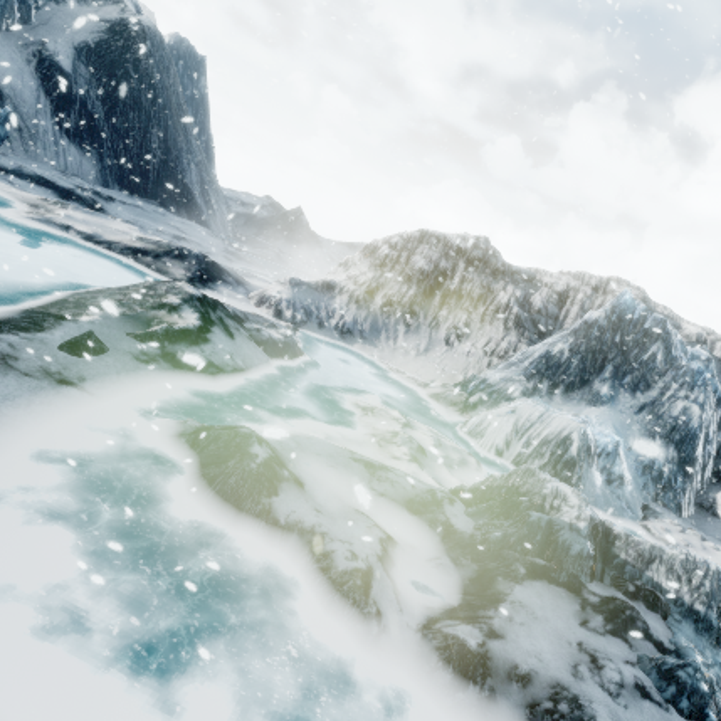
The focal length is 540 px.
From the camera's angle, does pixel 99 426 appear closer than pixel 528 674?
No

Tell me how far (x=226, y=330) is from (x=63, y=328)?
324 cm

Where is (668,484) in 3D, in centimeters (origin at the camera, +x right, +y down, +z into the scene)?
(764, 304, 1313)

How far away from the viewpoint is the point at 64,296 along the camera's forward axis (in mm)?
10054

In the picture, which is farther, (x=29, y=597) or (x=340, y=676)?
(x=340, y=676)

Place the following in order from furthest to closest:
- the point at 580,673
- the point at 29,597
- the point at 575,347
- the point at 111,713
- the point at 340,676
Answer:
the point at 575,347 > the point at 580,673 > the point at 340,676 > the point at 29,597 > the point at 111,713

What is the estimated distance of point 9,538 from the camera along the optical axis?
4.41 m

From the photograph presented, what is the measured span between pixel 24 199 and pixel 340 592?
18.4 m

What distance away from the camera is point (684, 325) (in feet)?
67.1

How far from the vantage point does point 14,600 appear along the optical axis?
3963 mm

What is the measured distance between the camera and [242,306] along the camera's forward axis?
16.1 meters

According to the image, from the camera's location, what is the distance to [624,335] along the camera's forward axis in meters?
17.0

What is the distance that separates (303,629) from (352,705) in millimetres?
736

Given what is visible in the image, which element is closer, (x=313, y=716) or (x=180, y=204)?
(x=313, y=716)

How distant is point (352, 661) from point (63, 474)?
3.25 meters

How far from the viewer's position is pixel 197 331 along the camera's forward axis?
987cm

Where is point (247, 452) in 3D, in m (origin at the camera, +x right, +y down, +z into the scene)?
(-1.25, 1.02, 6.21)

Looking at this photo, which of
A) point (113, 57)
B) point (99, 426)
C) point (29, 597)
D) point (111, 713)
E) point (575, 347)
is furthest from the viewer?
point (113, 57)

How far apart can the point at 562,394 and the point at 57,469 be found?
13.1m

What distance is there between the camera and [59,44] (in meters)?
29.9

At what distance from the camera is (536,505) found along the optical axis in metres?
7.07

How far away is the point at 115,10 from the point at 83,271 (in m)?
31.6

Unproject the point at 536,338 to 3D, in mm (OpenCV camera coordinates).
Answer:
(6453, -851, 19211)
